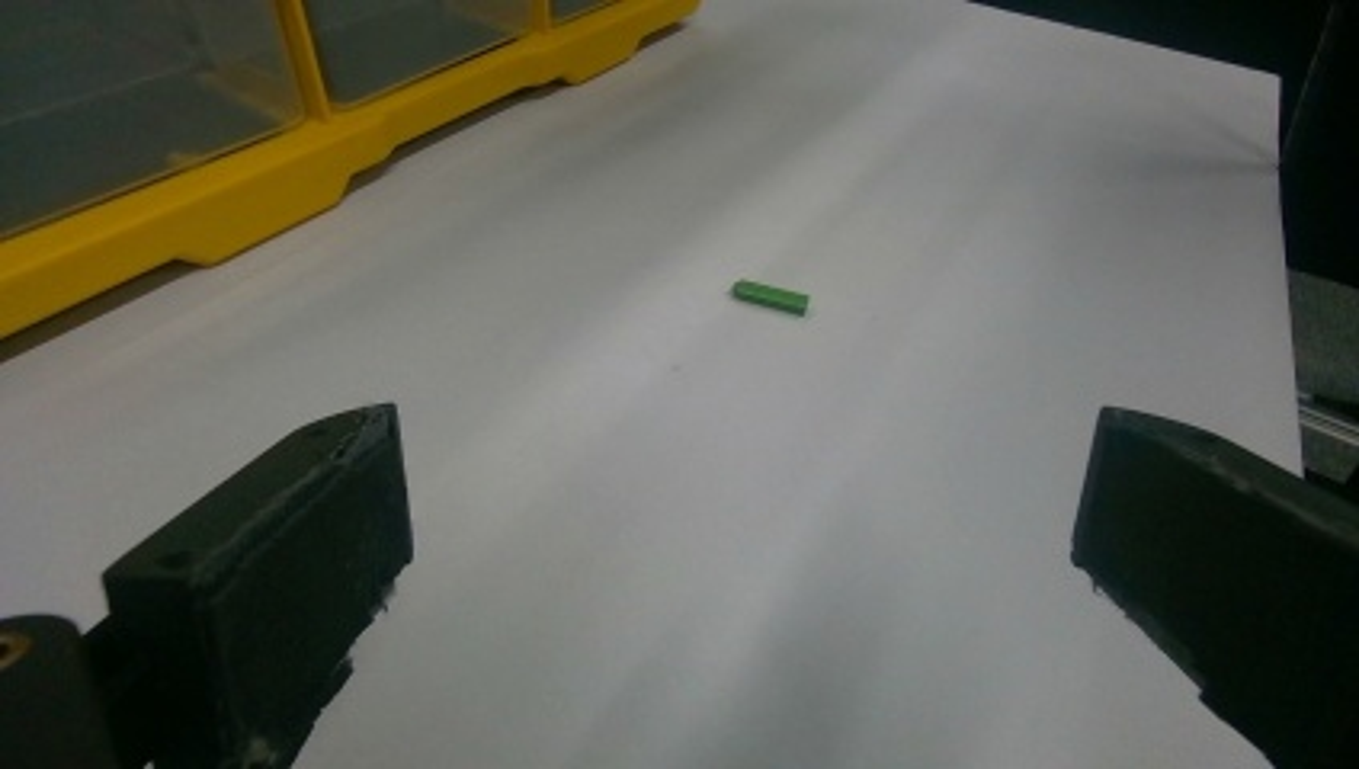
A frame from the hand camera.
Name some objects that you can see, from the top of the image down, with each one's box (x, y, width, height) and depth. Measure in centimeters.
yellow storage bin: [0, 0, 699, 336], 20.3 cm
green rectangular block: [731, 279, 80, 38], 23.5 cm

